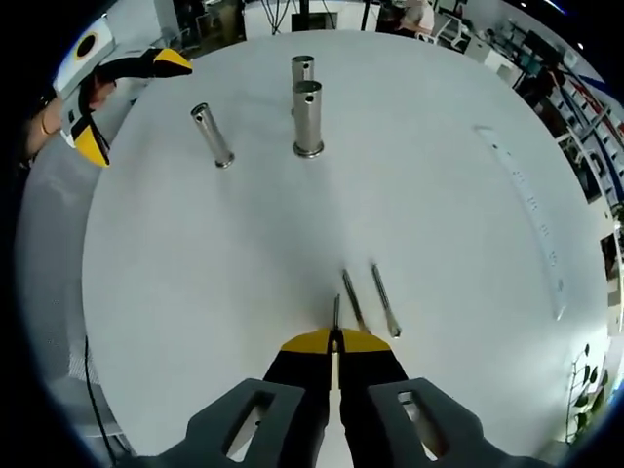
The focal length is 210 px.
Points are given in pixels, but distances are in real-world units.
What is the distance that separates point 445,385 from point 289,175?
21.1cm

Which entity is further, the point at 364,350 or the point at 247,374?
the point at 247,374

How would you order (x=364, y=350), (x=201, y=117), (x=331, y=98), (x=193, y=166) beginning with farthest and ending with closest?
(x=331, y=98) > (x=193, y=166) > (x=201, y=117) > (x=364, y=350)

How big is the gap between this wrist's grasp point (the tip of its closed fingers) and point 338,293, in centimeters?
2.6

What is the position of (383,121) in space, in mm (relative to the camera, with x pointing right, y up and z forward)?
(63, 124, 189)

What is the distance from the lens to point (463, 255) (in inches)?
5.65

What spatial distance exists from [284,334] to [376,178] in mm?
138

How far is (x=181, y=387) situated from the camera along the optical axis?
9.9 cm

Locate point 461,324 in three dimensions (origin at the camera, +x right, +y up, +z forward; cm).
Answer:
(10.7, -6.8, 12.5)

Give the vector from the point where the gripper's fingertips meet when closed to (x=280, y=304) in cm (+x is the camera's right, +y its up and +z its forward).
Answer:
(-3.3, 1.8, 0.3)

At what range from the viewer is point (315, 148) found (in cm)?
16.0

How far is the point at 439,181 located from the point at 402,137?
5.9 centimetres

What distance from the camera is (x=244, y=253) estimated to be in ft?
0.45

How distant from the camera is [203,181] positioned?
0.16m

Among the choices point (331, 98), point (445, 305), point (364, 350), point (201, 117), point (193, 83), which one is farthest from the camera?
point (193, 83)

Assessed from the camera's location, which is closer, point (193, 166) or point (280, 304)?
point (280, 304)

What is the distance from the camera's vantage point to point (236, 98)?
20.0cm

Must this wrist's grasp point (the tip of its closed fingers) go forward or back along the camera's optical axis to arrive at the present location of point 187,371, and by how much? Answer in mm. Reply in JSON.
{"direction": "back", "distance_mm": 20}

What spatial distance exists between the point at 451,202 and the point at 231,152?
20.2 cm

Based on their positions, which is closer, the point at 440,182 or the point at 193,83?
the point at 440,182

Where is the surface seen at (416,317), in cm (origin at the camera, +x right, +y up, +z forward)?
(6.5, -5.6, 12.8)

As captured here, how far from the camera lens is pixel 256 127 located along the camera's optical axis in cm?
18.0

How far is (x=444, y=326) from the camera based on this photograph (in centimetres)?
12.5

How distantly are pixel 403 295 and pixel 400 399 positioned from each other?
9.2 cm

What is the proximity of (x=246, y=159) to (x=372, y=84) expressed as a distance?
0.655ft

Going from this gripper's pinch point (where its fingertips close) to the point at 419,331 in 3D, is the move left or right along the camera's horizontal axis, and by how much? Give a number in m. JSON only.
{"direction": "right", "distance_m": 0.063}

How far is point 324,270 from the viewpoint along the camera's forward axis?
0.14 meters
